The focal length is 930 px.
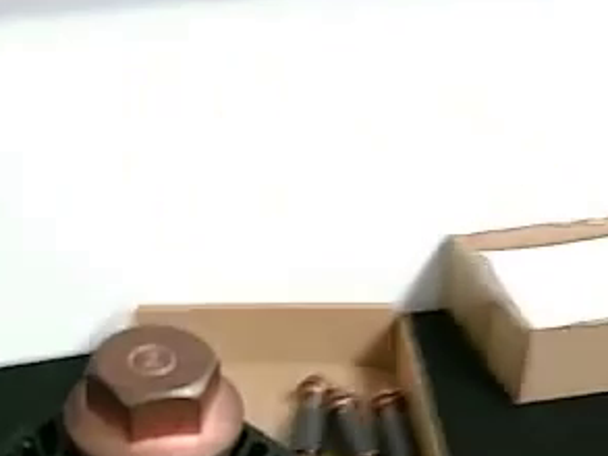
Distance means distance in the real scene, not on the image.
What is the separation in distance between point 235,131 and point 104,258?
10.3 cm

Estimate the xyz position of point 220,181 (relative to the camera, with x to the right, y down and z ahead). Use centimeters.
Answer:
(-4.6, -2.6, 52.3)

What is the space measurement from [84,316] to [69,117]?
0.401 feet

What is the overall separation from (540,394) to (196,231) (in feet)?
0.690

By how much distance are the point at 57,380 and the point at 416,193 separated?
0.776 feet

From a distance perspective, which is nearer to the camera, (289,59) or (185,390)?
(185,390)

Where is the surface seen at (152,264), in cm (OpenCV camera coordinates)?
(-8.7, 2.1, 53.4)

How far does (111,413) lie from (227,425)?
0.014 m

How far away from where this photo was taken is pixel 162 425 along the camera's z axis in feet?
0.362

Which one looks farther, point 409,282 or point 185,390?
point 409,282

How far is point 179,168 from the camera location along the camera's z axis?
51.3 centimetres

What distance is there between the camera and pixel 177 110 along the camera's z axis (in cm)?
49.5

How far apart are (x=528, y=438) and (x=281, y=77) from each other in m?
0.229

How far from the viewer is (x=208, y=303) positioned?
0.555m

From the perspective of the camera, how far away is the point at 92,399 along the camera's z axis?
4.49 inches

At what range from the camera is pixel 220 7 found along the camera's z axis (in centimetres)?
47.6

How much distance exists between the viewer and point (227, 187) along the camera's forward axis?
1.727 ft

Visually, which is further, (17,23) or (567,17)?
(567,17)

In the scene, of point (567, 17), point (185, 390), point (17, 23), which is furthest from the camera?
point (567, 17)

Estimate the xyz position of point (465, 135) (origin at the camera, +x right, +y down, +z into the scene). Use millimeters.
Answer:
(93, -53, 556)

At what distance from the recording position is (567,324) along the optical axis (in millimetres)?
503

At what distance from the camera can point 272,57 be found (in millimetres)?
497

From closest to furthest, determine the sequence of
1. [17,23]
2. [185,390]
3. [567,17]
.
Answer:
1. [185,390]
2. [17,23]
3. [567,17]
